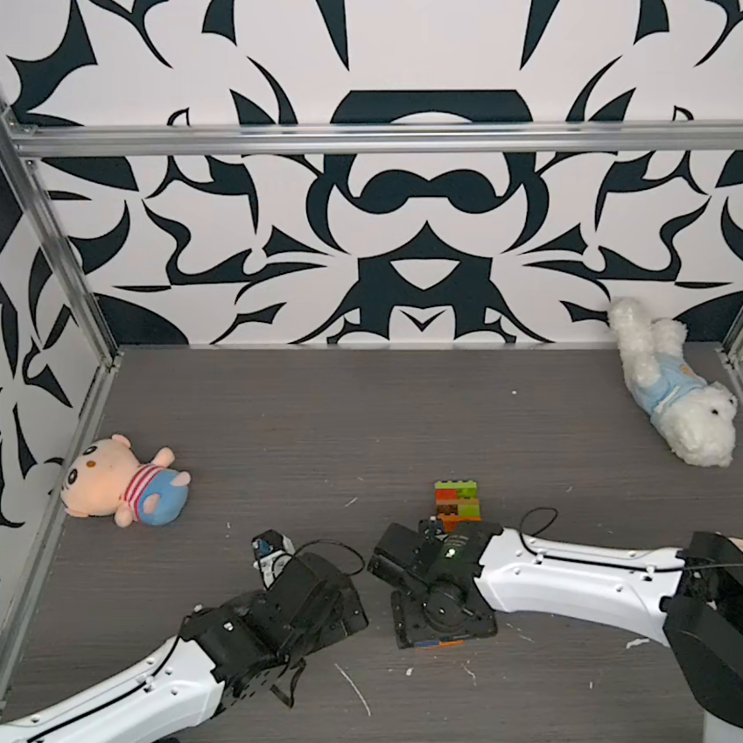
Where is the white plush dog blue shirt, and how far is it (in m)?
(695, 413), 1.020 m
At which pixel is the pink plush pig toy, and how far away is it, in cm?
(102, 476), 94.9 cm
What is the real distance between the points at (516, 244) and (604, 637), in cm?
63.1
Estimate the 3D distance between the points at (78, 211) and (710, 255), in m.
1.042
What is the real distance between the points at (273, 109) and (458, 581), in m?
0.702
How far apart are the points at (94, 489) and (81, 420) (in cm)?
29.2
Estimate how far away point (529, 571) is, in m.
0.575
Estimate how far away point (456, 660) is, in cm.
87.2
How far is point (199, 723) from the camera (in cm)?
56.1
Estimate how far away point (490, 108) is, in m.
0.944
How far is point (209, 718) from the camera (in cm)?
56.7
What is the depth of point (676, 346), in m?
1.176
